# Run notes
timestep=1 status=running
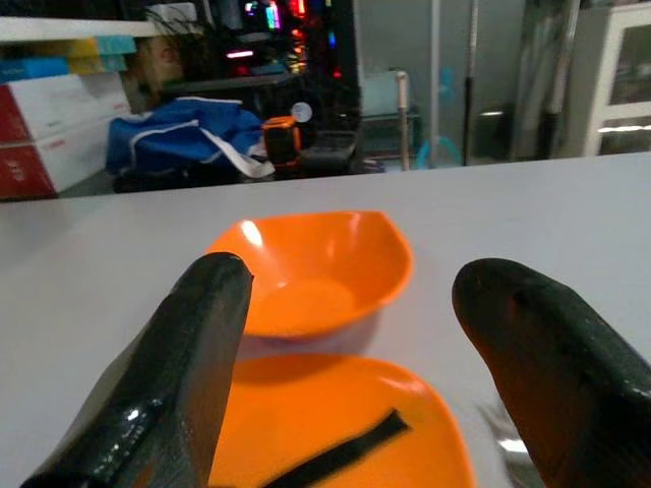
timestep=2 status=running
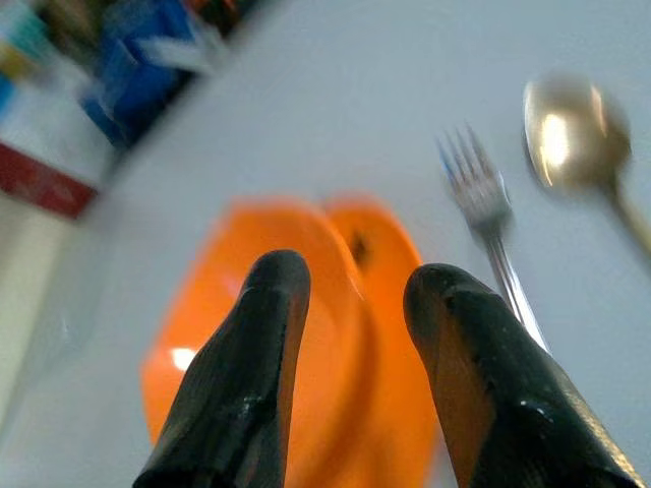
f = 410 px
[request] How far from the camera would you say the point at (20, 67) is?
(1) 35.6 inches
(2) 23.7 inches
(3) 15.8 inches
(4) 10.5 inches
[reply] 1
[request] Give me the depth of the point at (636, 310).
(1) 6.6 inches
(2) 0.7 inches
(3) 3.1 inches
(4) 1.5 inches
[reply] 1
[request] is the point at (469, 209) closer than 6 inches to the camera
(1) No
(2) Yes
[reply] 1
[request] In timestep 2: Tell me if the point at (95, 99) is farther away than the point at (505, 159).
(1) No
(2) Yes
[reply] 2
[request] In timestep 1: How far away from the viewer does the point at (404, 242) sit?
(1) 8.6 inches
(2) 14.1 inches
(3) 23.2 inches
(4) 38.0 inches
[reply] 2
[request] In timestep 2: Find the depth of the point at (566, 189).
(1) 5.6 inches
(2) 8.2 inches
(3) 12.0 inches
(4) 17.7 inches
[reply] 2
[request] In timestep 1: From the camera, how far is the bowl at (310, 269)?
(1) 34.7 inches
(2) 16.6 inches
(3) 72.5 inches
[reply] 2
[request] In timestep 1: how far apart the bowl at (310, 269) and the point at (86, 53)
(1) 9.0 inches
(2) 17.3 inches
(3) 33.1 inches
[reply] 3
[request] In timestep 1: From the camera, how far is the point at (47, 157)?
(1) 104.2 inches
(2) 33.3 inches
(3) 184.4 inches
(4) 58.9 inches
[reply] 2
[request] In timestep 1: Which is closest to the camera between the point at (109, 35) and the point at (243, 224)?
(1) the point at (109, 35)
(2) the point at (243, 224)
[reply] 2
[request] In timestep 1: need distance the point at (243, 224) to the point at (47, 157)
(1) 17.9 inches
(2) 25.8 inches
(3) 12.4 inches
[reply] 2
